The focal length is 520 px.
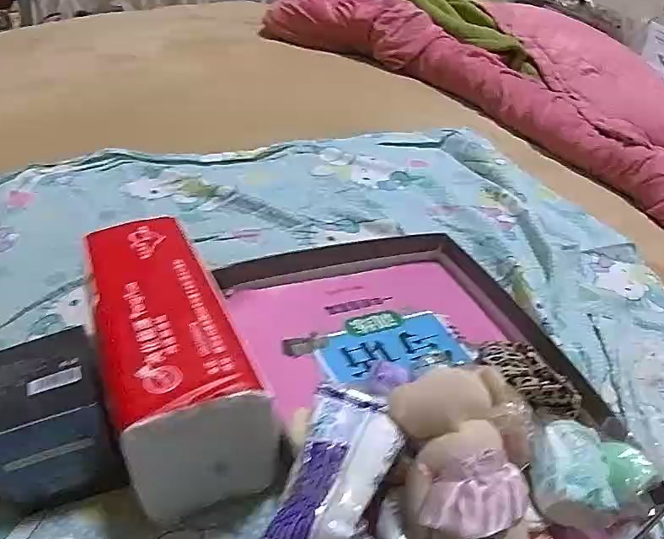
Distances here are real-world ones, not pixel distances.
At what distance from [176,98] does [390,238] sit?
49.5 cm

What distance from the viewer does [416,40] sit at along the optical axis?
98.9 cm

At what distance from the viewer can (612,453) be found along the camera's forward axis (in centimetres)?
28.5

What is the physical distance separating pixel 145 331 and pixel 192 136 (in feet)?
1.512

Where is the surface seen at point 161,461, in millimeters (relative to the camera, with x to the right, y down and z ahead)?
(-79, 87, 218)

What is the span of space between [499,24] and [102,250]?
112.4cm

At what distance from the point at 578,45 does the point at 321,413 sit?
3.657 feet

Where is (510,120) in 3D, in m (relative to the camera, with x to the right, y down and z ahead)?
(0.313, -0.278, 0.860)

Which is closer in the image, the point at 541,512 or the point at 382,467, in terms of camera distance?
the point at 382,467

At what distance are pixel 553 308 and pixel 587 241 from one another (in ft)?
0.519

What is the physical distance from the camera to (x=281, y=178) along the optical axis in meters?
0.579

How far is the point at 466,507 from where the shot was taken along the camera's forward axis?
20.6 centimetres

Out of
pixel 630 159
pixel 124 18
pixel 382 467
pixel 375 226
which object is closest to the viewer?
pixel 382 467

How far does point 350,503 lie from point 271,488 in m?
0.091

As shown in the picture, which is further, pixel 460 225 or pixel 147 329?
pixel 460 225

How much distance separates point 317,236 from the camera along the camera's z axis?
1.630 ft

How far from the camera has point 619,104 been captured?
2.737ft

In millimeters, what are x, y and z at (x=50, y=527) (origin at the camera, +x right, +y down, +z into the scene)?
(-158, 138, 232)

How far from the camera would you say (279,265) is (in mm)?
403

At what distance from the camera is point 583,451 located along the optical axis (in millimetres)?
268

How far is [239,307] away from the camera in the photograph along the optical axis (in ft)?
1.230

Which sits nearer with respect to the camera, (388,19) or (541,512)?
(541,512)

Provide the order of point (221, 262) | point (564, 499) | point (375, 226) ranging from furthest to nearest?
point (375, 226), point (221, 262), point (564, 499)
